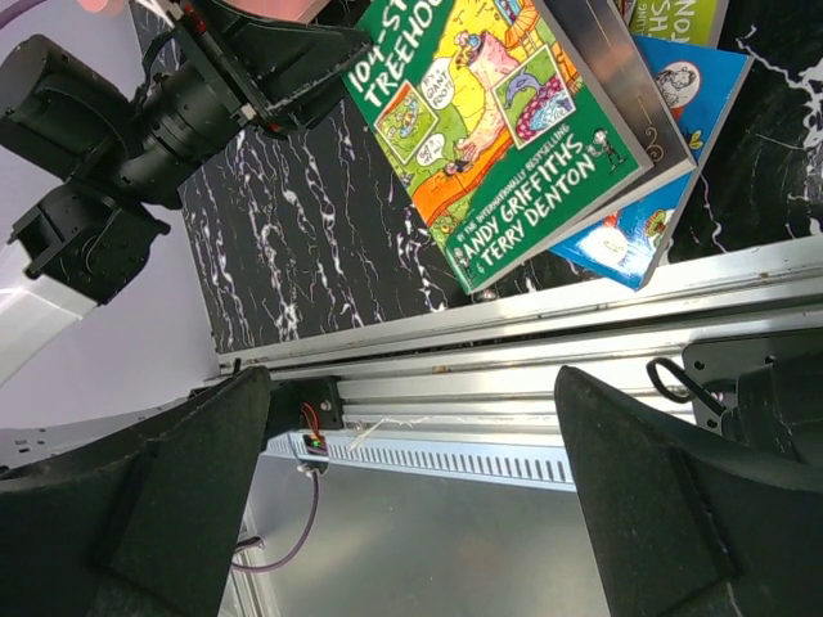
If a person looks straight into the lens, is the green book near (x=507, y=144) on their right side relative to the bright blue book near (x=698, y=80)?
1. no 2. yes
2
Looking through the wrist camera, on which side of the gripper would you not find the bright blue book near (x=698, y=80): right or left?
1. right 2. left
2
